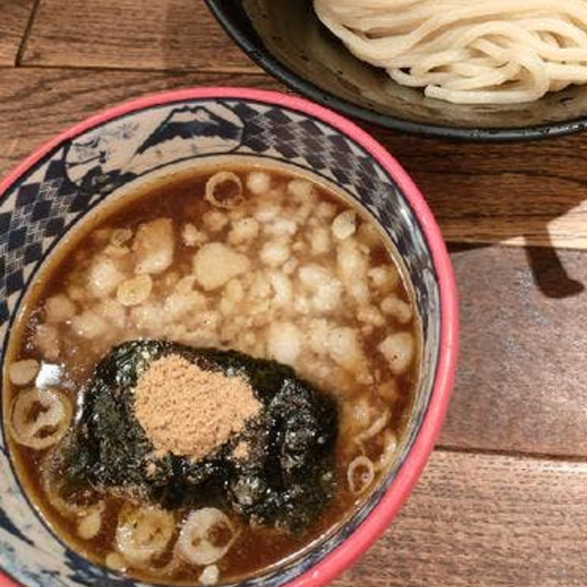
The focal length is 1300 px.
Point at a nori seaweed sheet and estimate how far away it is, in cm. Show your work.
Location: (219, 476)
Edge pixels: (77, 423), (332, 459)
Apparent span = sqrt((332 - 77)^2 + (459 - 423)^2) = 258 px
Actual span ≈ 8.5 cm
Depth = focal length * actual span / apparent span = 1300 * 8.5 / 258 = 42.8 cm
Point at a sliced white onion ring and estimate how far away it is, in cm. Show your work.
Location: (40, 417)
Edge pixels: (16, 440), (64, 394)
Apparent span = sqrt((64 - 16)^2 + (440 - 394)^2) = 66 px
Actual span ≈ 2.2 cm
Depth = focal length * actual span / apparent span = 1300 * 2.2 / 66 = 43.3 cm
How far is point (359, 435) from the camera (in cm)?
43.5
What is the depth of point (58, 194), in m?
0.448
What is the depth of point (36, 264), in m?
0.451
